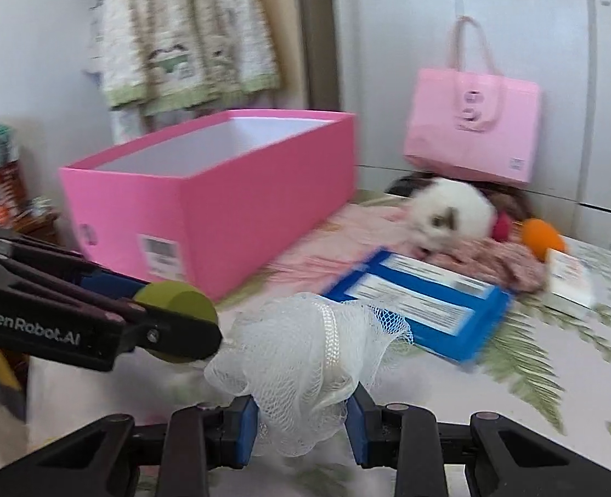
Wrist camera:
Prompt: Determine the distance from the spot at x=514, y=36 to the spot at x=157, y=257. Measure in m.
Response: 0.992 meters

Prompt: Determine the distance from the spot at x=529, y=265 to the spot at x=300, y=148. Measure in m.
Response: 0.233 meters

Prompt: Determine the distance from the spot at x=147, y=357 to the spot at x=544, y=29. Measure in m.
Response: 1.082 meters

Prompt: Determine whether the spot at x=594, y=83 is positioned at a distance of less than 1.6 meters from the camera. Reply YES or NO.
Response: YES

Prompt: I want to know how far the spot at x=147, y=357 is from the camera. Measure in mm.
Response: 270 millimeters

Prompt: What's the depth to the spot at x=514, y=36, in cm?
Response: 83.7 centimeters

